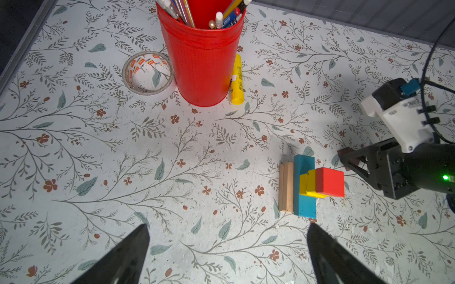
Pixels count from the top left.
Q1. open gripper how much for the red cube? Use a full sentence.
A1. The span of the red cube from edge to edge is 3.3 cm.

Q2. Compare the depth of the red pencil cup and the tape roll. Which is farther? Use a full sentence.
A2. Comparing the tape roll and the red pencil cup, the more distant object is the tape roll.

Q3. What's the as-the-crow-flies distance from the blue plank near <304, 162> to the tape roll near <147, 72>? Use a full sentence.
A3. A string stretched from the blue plank near <304, 162> to the tape roll near <147, 72> would measure 33.2 cm.

